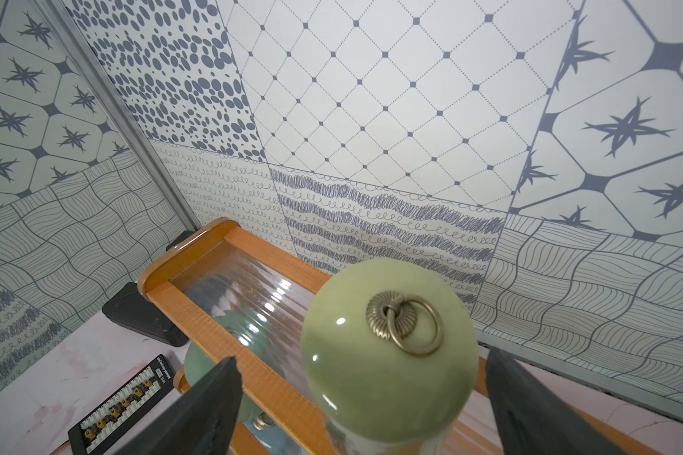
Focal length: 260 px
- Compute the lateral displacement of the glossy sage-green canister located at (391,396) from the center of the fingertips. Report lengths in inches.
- 0.4 inches to the right
